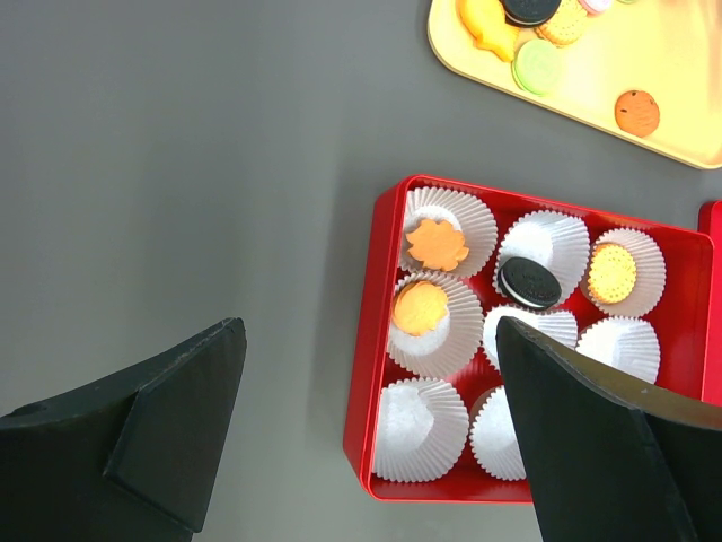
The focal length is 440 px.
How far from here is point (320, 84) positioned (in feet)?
1.031

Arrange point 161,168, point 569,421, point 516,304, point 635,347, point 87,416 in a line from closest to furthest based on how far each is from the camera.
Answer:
point 87,416 → point 569,421 → point 161,168 → point 516,304 → point 635,347

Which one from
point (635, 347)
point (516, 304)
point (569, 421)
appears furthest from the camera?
point (635, 347)

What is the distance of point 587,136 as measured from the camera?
369mm

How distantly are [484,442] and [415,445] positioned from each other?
0.161ft

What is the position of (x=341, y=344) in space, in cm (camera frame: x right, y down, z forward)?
(-1.8, 5.2, 31.6)

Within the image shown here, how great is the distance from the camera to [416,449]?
31.5cm

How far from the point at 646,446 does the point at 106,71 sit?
33.8 centimetres

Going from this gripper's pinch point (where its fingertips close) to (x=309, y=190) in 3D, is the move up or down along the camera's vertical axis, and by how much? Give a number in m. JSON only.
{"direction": "up", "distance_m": 0.077}

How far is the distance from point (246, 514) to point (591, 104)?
0.417 m

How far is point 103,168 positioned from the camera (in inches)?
11.00

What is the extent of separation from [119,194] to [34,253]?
61mm

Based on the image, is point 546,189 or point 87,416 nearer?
point 87,416

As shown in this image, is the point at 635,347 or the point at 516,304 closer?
the point at 516,304

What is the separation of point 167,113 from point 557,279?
0.306 meters

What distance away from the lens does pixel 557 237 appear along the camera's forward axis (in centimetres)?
34.4

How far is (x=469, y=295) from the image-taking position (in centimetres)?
31.3

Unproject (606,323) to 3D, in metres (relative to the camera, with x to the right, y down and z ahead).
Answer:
(0.186, 0.040, 0.340)

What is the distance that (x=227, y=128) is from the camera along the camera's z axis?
0.298 metres

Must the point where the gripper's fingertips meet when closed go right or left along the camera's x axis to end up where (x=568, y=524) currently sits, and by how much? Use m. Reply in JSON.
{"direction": "right", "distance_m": 0.043}

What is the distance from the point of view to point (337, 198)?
1.039ft

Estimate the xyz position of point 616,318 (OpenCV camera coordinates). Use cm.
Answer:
(19.3, 3.6, 33.8)

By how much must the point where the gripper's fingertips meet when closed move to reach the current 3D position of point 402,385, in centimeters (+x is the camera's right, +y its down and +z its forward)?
(2.3, 5.8, 14.9)

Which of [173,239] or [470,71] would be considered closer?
[173,239]

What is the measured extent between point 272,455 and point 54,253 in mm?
192

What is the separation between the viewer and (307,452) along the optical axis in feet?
1.015

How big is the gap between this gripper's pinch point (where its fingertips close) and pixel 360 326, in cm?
16.4
